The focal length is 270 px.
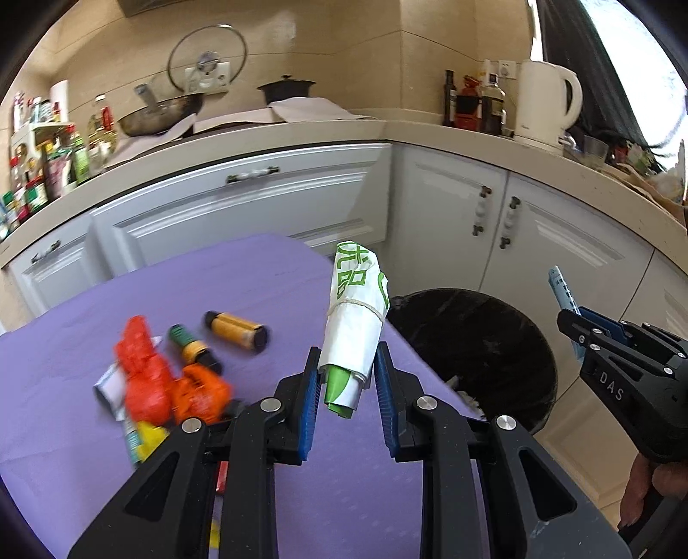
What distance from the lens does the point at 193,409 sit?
133 mm

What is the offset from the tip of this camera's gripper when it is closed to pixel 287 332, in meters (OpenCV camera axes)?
(-0.054, 0.005, 0.105)

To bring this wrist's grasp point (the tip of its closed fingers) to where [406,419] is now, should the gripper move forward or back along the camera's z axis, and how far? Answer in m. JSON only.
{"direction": "back", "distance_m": 0.057}

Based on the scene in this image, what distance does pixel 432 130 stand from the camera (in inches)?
20.53

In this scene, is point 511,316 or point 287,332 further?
point 511,316

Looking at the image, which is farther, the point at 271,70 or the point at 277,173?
the point at 271,70

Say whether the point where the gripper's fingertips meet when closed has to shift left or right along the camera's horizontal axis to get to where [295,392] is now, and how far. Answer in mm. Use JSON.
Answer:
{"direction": "left", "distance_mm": 18}

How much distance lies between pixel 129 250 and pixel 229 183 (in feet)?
0.912

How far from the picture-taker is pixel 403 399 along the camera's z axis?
81 mm

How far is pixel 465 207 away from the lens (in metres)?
0.559

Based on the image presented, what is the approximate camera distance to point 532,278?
46.2 cm

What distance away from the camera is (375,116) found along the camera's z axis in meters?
0.827

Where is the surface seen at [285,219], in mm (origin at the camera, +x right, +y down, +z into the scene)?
(-151, -170, 619)

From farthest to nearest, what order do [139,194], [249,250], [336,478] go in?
1. [139,194]
2. [249,250]
3. [336,478]

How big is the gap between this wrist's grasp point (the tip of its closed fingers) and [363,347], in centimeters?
2.8

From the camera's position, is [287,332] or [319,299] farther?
[319,299]

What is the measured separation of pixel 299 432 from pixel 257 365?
150 mm

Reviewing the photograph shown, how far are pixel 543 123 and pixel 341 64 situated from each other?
2.916 ft

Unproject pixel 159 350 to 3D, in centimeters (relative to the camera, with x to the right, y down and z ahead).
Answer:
(-18.7, 6.1, 20.9)

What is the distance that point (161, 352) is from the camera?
207 millimetres

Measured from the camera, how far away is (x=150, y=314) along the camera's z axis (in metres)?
0.249

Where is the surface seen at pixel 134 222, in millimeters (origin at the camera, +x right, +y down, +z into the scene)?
(-455, -143, 415)

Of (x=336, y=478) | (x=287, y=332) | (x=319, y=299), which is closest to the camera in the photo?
(x=336, y=478)

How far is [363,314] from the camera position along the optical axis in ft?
0.374

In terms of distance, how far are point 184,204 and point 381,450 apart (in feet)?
1.857

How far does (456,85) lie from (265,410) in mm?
1105

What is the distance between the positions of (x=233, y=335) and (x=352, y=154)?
1.851 ft
